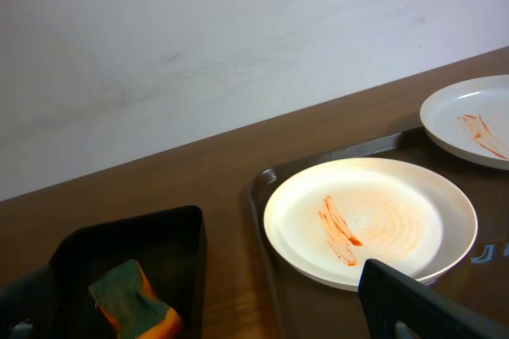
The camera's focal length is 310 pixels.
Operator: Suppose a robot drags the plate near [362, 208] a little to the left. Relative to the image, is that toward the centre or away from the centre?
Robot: toward the centre
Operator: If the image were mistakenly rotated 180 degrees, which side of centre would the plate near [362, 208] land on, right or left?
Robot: left
